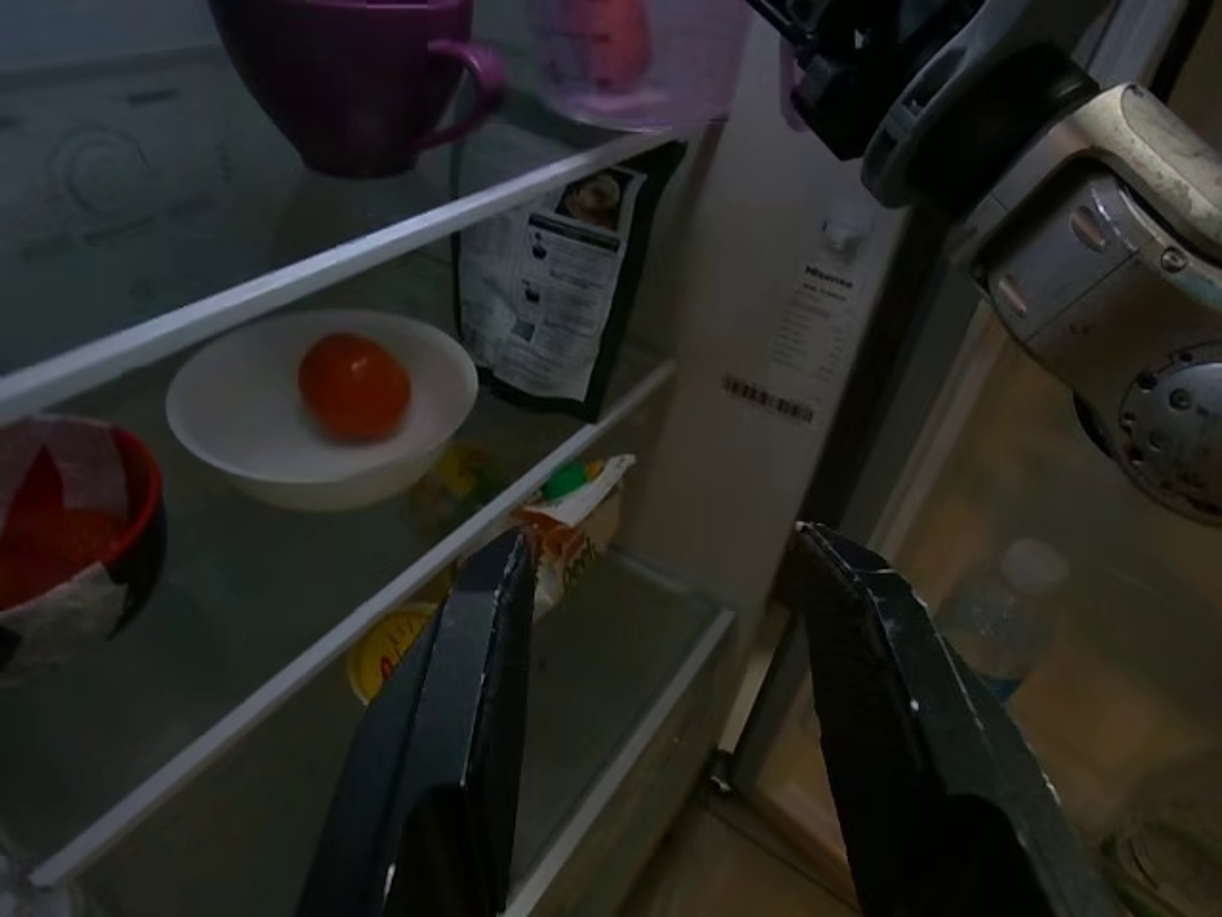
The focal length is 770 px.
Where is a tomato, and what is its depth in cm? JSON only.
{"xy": [354, 386], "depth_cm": 42.9}
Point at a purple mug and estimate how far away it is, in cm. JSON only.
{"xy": [367, 100], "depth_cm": 29.3}
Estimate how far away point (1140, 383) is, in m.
0.188
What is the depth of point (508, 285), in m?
0.483
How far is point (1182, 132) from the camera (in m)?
0.183
